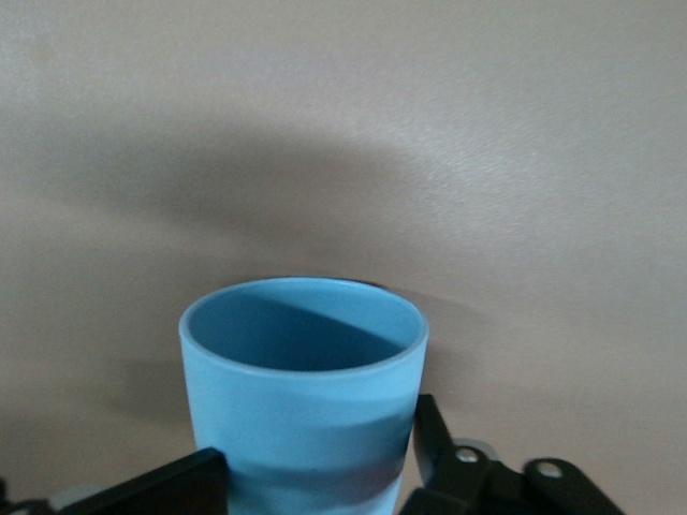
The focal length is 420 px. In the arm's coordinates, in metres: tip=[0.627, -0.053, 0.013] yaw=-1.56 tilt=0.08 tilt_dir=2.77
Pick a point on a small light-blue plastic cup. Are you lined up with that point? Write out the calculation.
Small light-blue plastic cup: pixel (320, 445)
Where the gripper would land: (318, 410)
Error right in the image ≈ 0.004 m
Error up in the image ≈ 0.016 m (measured parallel to the ground, though from here the point appears below the landing spot)
Image right, in the arm's axes = (cos(yaw), sin(yaw)) = (cos(-1.56), sin(-1.56)) = (0.011, -1.000)
Image up, in the arm's axes = (-sin(yaw), cos(yaw)) = (1.000, 0.011)
Move = error right × image right + error up × image up = 0.004 × (0.011, -1.000) + 0.016 × (1.000, 0.011) = (0.016, -0.004) m
Target = tip + move = (0.627, -0.053) + (0.016, -0.004) = (0.643, -0.057) m
Distance to move = √(0.016² + (-0.004)²) = 0.016 m
Lined up (within 0.02 m)? 0.016 < 0.02, so yes
